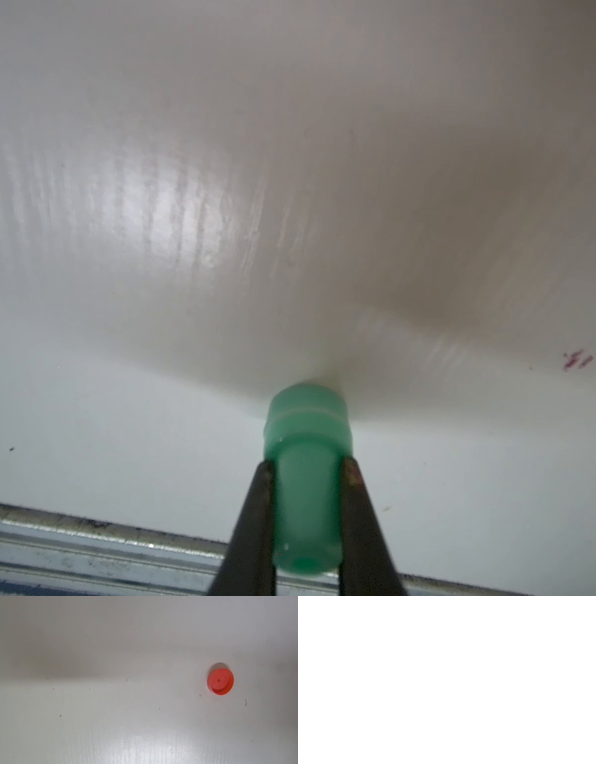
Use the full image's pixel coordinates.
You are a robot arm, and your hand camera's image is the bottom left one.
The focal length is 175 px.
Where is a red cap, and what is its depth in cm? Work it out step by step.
Pixel: (221, 681)
Edge pixels: (207, 681), (234, 681)
Size in pixels = 234 - 207 = 27 px
Actual size ~ 2.9 cm
Depth = focal length * actual size / size in pixels = 175 * 2.9 / 27 = 18.8 cm
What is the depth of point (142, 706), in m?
0.184
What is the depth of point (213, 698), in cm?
19.3
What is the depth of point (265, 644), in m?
0.187
